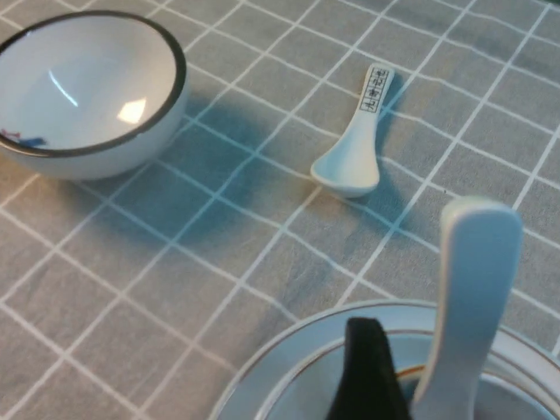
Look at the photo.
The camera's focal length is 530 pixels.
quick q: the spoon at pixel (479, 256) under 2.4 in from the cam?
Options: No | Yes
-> No
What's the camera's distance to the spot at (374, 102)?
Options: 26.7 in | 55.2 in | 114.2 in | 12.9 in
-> 12.9 in
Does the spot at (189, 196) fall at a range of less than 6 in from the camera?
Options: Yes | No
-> No
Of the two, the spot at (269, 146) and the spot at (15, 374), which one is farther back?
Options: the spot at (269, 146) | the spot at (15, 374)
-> the spot at (269, 146)
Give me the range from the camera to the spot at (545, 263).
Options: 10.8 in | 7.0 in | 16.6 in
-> 10.8 in
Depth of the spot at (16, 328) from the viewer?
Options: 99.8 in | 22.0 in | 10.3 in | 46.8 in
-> 10.3 in
